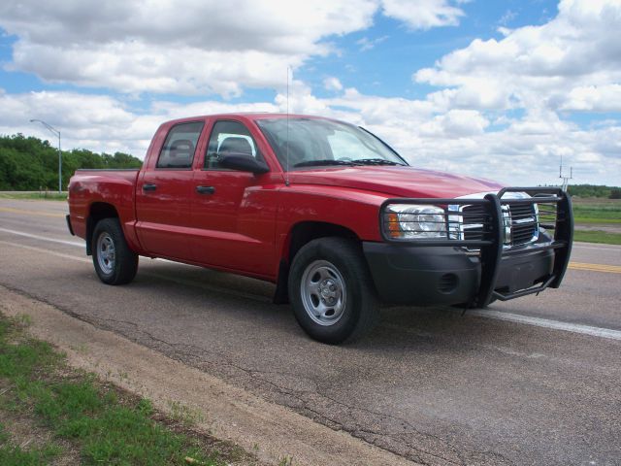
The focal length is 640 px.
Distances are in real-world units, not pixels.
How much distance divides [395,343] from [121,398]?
2219 mm

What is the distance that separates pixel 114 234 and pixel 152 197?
98cm

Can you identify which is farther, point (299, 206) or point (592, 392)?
point (299, 206)

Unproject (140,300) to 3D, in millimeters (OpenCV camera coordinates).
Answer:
(-1800, 713, 6805)

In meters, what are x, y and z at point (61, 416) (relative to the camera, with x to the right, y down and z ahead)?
(-1.33, 0.98, 3.45)

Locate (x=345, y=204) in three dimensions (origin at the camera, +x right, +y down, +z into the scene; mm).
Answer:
(261, -211, 4742)

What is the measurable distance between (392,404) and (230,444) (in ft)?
3.54

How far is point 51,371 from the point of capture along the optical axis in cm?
423

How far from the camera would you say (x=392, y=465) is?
303cm

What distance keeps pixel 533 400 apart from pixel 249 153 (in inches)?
128

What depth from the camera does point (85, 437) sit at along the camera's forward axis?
316 cm

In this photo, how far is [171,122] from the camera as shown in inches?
276

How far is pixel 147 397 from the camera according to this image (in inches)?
149

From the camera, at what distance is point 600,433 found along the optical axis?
3406 millimetres

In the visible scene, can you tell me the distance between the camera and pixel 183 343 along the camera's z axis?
5.09 metres

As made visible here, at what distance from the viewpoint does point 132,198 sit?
7.20m

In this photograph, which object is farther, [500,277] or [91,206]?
[91,206]

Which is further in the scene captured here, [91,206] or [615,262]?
[615,262]

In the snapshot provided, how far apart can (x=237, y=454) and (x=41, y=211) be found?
24537 mm

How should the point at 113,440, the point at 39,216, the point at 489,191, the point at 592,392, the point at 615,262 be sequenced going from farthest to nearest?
the point at 39,216 > the point at 615,262 > the point at 489,191 > the point at 592,392 > the point at 113,440

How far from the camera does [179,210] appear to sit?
6488 millimetres

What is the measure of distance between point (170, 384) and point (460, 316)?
2969 mm

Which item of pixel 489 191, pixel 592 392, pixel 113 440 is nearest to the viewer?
pixel 113 440
